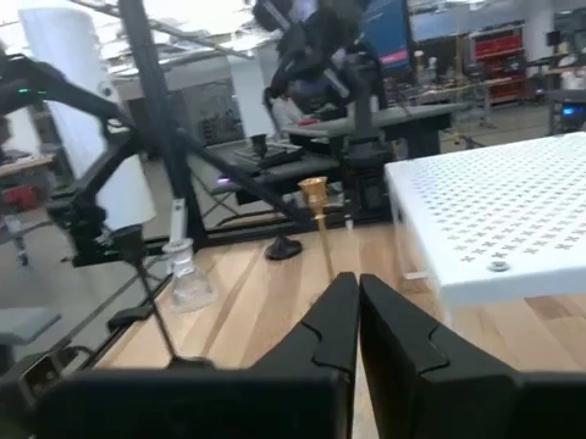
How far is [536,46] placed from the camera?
3839 mm

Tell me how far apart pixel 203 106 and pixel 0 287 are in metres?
2.324

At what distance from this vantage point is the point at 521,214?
9.71 inches

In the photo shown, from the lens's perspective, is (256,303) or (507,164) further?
(256,303)

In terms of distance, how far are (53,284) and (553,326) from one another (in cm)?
367.7

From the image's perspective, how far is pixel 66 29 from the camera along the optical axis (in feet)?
10.237

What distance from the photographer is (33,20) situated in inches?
117.29

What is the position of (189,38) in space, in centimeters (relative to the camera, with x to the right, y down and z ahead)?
(-95.1, -168.2, 376.3)

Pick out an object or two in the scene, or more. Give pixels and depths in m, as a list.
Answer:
- white perforated platform (564, 207): 0.243 m

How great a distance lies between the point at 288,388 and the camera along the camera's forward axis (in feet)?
0.114

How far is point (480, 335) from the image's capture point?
0.378 m

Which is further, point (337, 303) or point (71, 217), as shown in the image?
point (71, 217)

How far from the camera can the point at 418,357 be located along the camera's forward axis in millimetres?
60

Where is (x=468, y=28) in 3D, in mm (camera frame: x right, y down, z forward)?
(1813, -1978, 3993)

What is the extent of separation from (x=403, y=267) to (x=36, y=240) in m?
5.002

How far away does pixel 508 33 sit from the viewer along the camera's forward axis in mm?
3889

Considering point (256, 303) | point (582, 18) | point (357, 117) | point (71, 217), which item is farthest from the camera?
point (582, 18)

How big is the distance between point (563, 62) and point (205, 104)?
3.569m
